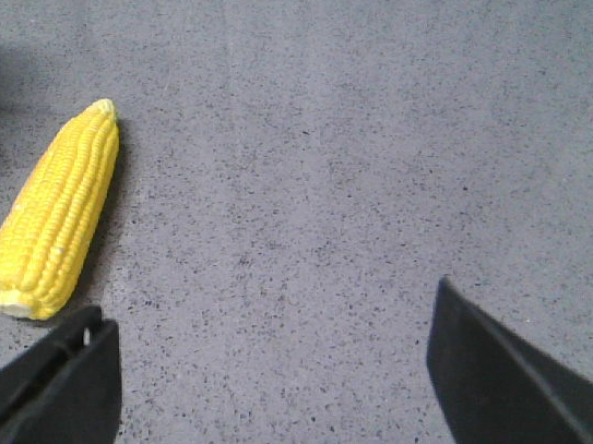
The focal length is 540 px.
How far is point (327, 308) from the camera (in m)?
0.320
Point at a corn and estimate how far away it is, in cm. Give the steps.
Location: (55, 217)
Opposite edges: (20, 193), (97, 222)
Size in pixels = sqrt((97 - 20)^2 + (222 - 193)^2) = 82 px
Real size: about 4.8 cm
Distance from the camera = focal length * real size / size in pixels = 540 * 4.8 / 82 = 31.6 cm
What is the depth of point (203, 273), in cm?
33.8
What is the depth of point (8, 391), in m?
0.080
